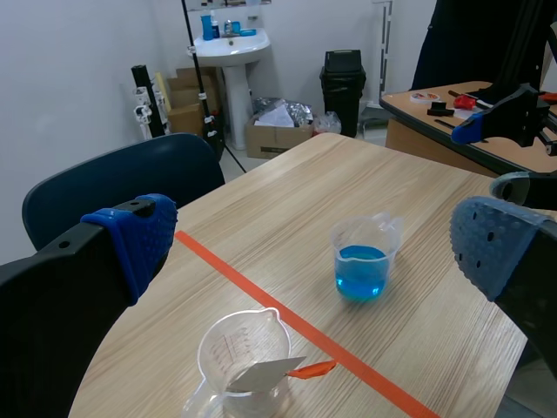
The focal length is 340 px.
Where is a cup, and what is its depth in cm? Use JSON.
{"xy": [366, 243], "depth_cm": 52.3}
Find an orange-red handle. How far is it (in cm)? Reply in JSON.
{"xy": [316, 370], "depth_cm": 24.2}
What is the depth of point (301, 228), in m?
0.633
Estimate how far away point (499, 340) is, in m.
0.421
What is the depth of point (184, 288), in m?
0.527
